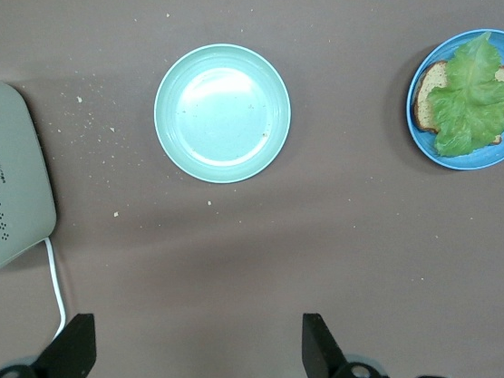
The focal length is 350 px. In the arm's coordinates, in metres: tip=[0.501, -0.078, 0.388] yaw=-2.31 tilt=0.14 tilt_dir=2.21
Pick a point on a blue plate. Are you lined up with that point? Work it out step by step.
Blue plate: pixel (222, 101)
Going straight down, the gripper lands at: (221, 172)
Error right in the image: about 0.003 m
Error up in the image: about 0.106 m
Image right, in the arm's axes = (cos(yaw), sin(yaw)) = (cos(-2.31), sin(-2.31)) = (-0.674, -0.739)
Image up, in the arm's axes = (-sin(yaw), cos(yaw)) = (0.739, -0.674)
Move = error right * image right + error up * image up = 0.003 * (-0.674, -0.739) + 0.106 * (0.739, -0.674) = (0.076, -0.074) m
New position = tip + move = (0.501, -0.078) + (0.076, -0.074) = (0.577, -0.152) m
Length of the move = sqrt(0.076^2 + (-0.074)^2) = 0.106 m
Lined up (within 0.02 m)? 0.106 >= 0.02, so no
